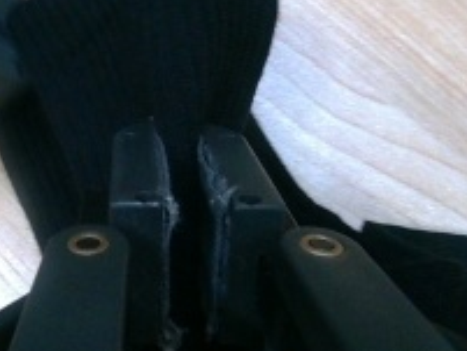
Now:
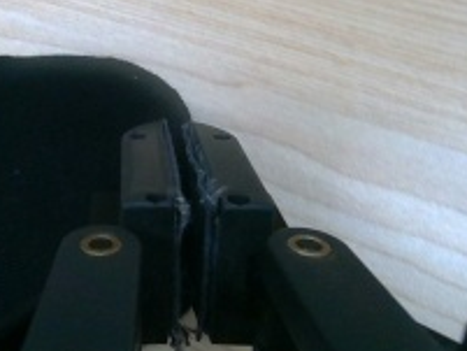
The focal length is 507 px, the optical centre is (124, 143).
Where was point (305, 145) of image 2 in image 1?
out of view
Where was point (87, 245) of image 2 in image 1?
on the gripper
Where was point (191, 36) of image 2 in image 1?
out of view
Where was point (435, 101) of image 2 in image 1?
out of view
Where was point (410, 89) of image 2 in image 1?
out of view
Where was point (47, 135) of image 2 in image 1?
out of view
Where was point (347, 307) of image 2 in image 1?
on the gripper
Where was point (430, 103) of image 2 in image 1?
out of view
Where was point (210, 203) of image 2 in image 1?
on the gripper
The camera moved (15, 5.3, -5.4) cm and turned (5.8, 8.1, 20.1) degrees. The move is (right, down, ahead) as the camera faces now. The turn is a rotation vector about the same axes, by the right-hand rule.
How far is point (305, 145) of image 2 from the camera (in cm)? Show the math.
Same point in image 1: out of view, so can't triangulate
Estimated depth ≈ 15.9 cm
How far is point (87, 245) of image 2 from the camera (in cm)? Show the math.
Same point in image 1: it moves with the camera, so can't triangulate
Estimated depth ≈ 7.2 cm
